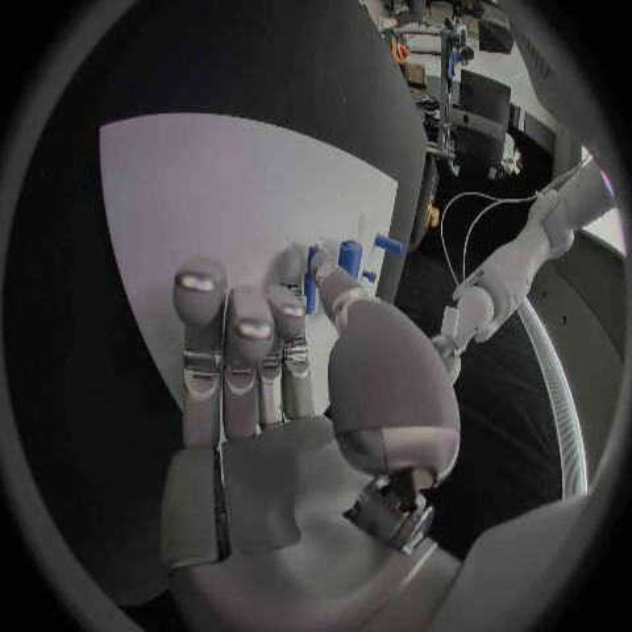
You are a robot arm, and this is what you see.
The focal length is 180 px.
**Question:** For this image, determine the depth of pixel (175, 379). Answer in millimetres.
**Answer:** 88 mm

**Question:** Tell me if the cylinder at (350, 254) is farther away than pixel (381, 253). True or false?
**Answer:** false

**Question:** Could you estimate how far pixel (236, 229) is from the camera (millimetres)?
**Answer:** 92 mm

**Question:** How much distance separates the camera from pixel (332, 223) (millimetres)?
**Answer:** 162 mm

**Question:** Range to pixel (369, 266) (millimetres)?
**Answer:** 284 mm

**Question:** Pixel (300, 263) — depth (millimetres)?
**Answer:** 147 mm

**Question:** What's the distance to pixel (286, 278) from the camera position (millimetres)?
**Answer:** 140 mm

